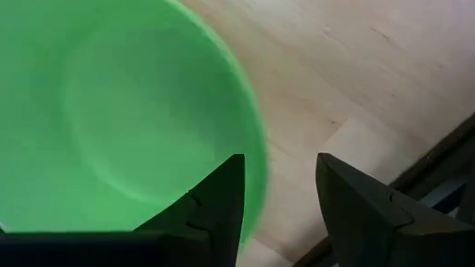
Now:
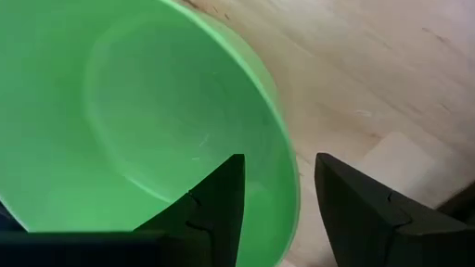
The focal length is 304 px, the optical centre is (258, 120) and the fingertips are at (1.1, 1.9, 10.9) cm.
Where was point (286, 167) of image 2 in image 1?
[258, 154]
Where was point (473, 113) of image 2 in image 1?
[414, 101]
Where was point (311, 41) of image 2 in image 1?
[280, 38]
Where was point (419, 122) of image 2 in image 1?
[370, 109]
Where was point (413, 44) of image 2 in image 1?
[363, 41]
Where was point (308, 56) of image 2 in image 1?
[278, 51]
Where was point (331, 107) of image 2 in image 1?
[298, 97]
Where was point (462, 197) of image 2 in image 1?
[409, 173]
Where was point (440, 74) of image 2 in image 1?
[385, 67]
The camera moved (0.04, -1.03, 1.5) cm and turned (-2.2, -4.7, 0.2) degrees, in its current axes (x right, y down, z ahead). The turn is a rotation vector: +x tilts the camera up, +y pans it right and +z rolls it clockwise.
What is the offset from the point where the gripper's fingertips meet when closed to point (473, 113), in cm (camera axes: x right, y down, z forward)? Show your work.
Match in image 1: (414, 101)
Lens distortion: small
Corrected for the turn = (414, 101) rotated by (2.2, 4.7, -0.2) degrees = (447, 87)
Shift in x = 447 − 473 = -26 px
Pixels from centre = 447 − 258 = 189 px
Depth = (focal length × move right − pixels from centre × move ahead) / shift = (304 × 0.04 − 189 × 1.5) / (-26) = (12.16 − 283.5) / (-26) = -271.34 / (-26) = 10.4 cm
Right of the camera = (x − centre x) × depth / focal length = (473 − 258) × 10.4 / 304 = 7.4 cm
Down from the camera = (y − centre y) × depth / focal length = (113 − 120) × 10.4 / 304 = -0.2 cm
Offset = (right, down, depth) − fingertips = (7.4, -0.2, 10.4) − (1.1, 1.9, 10.9) = (6.3, -2.1, -0.5) cm
Between the fingers? no
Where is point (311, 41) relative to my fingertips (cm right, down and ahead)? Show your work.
Match in image 1: (280, 38)
Lens distortion: small
Corrected for the turn = (280, 38) rotated by (2.2, 4.7, -0.2) degrees = (305, 24)
Shift in y = 24 − 41 = -17 px
Pixels from centre = 24 − 120 = -96 px
Depth = (focal length × move down − pixels from centre × move ahead) / shift = (304 × (-1.03) − (-96) × 1.5) / (-17) = (-313.12 − (-144)) / (-17) = -169.12 / (-17) = 9.9 cm
Right of the camera = (x − centre x) × depth / focal length = (311 − 258) × 9.9 / 304 = 1.7 cm
Down from the camera = (y − centre y) × depth / focal length = (41 − 120) × 9.9 / 304 = -2.6 cm
Offset = (right, down, depth) − fingertips = (1.7, -2.6, 9.9) − (1.1, 1.9, 10.9) = (0.6, -4.5, -1.0) cm
Between the fingers? no
